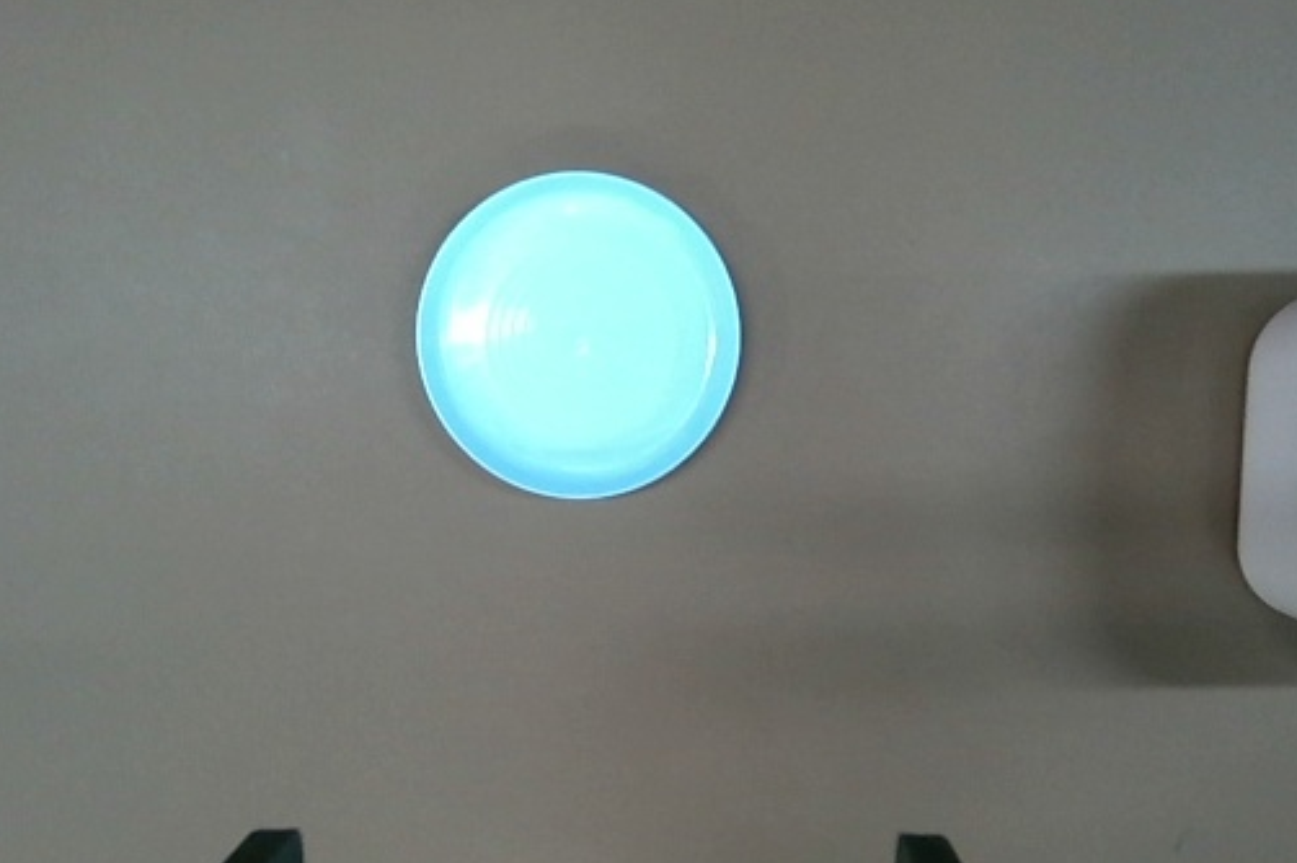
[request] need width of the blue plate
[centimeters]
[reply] Roughly 18.7 cm.
